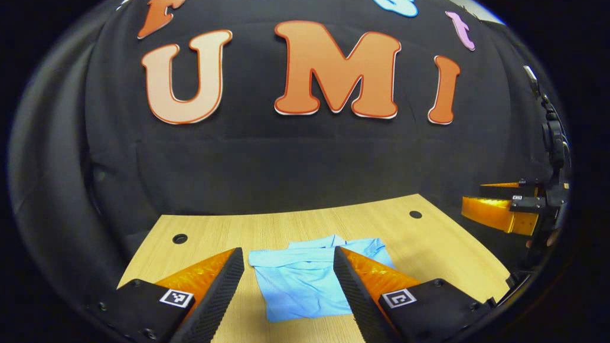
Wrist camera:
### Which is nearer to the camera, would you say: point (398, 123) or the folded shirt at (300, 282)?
folded shirt at (300, 282)

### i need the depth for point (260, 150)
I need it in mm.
533

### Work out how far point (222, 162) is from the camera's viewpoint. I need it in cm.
53.0

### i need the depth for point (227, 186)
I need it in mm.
580

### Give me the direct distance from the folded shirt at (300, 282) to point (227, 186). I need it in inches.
15.8

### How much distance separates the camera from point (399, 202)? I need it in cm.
74.8

